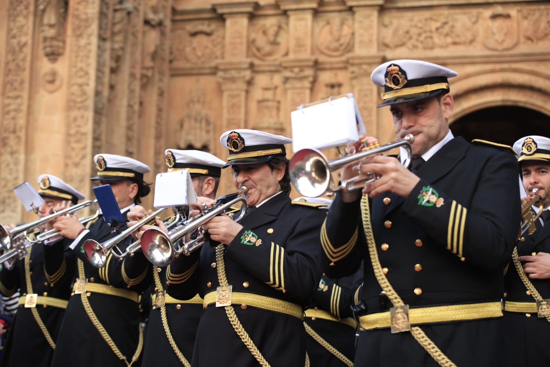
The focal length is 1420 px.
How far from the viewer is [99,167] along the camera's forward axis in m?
11.9

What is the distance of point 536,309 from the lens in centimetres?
849

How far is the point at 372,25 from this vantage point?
26.3 m

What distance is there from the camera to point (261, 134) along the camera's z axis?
8.23 metres

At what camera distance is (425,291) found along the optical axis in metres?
5.87

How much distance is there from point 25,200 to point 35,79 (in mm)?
11055

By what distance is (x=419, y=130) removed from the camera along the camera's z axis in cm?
624

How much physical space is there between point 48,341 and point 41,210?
1.74 m

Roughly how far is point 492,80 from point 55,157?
27.7ft

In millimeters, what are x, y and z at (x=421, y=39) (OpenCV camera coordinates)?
(2724, -2677, 26359)

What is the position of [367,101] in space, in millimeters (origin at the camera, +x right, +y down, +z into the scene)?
(1691, -1490, 25844)

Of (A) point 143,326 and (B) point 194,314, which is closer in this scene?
(B) point 194,314

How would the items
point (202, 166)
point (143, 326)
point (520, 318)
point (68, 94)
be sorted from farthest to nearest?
point (68, 94), point (143, 326), point (202, 166), point (520, 318)

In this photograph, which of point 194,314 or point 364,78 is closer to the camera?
point 194,314

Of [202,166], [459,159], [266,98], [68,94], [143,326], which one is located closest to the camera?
[459,159]

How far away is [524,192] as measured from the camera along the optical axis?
9180 millimetres

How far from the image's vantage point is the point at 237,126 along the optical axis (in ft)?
88.3

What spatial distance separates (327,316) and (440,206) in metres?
5.57

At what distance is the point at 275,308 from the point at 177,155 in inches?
109

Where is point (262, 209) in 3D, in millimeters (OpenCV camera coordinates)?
(-72, 146, 8117)

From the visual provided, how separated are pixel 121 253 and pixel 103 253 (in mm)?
267

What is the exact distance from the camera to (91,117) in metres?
22.1
